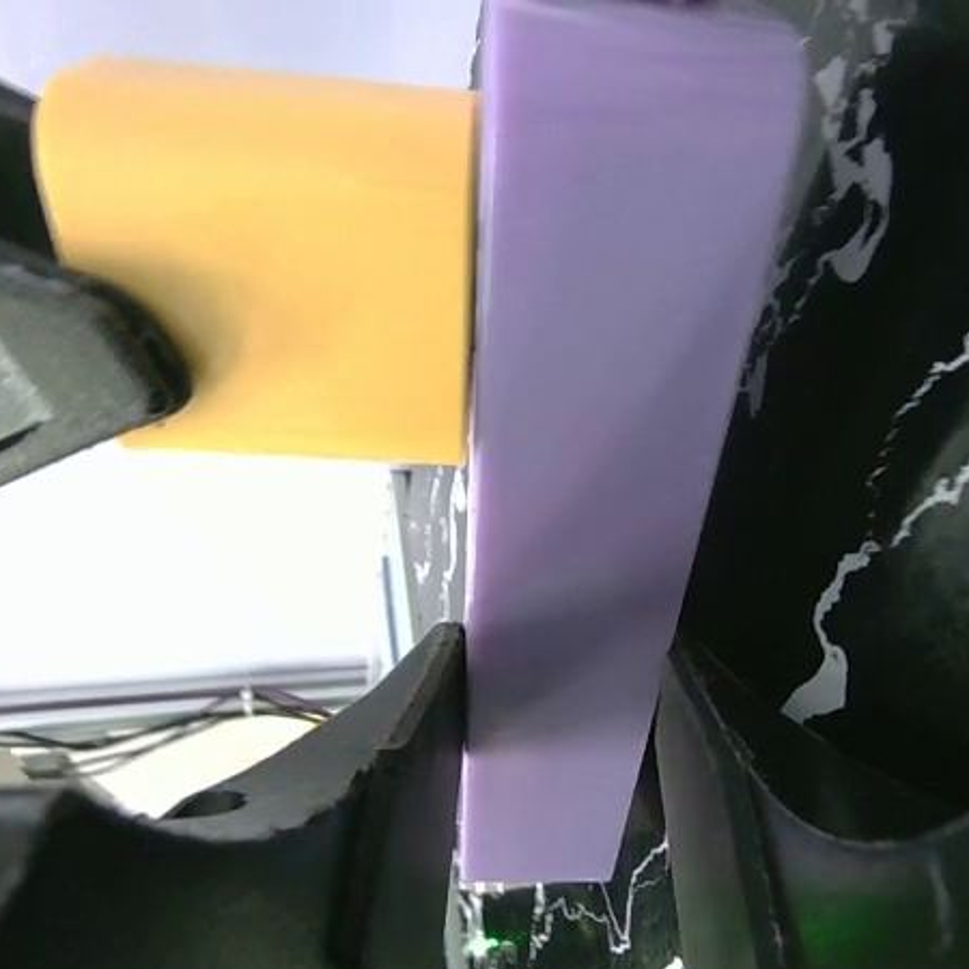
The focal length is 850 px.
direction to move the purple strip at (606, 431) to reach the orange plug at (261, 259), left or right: left
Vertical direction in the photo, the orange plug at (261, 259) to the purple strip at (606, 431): down.
